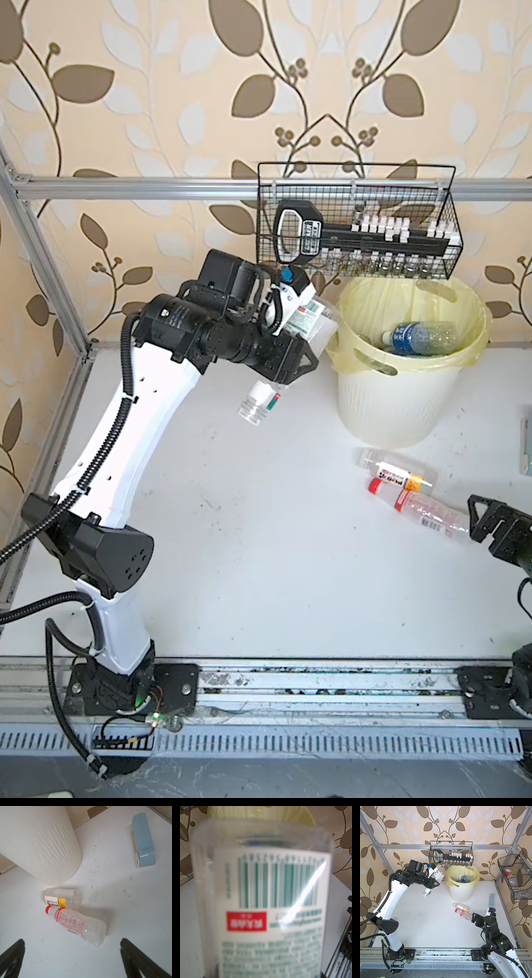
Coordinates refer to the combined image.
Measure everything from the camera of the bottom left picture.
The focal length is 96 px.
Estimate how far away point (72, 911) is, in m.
0.27
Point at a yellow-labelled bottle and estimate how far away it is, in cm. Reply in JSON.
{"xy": [60, 898], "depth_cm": 29.1}
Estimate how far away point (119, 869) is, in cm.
30.8
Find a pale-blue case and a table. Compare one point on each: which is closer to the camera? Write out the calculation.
Pale-blue case: at (143, 840), depth: about 25.4 cm
Table: at (6, 910), depth: about 47.8 cm
Comparison: 25.4 < 47.8
Answer: pale-blue case
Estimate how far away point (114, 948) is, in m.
0.23
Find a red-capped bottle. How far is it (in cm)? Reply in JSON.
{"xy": [77, 925], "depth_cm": 23.0}
